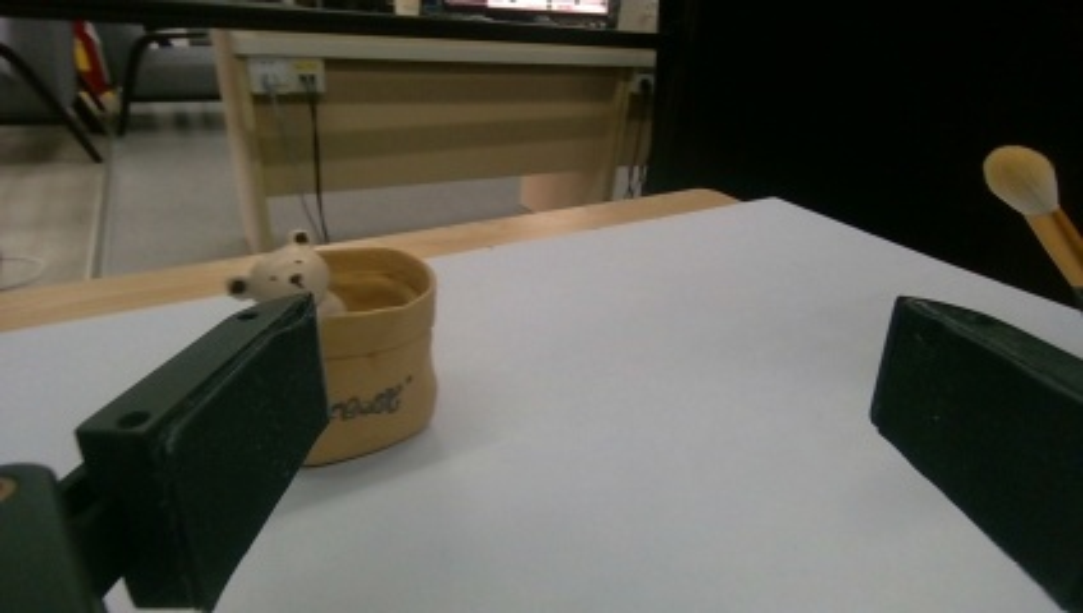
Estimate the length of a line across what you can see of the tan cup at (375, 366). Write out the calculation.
Real size: about 9.7 cm
Edges: (368, 450), (385, 249)
Size in the image = sqrt((385 - 368)^2 + (450 - 249)^2) = 202 px
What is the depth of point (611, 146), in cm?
201.4
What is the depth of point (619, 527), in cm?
24.0
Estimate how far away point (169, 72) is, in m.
3.316
